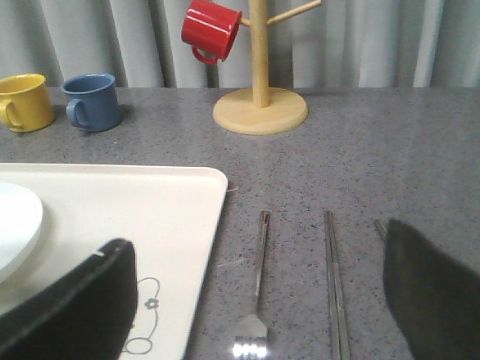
the round white plate near (17, 204) distance along gripper axis:
29.5 cm
the round white plate near (17, 204) sideways correction:
left: 26.3 cm
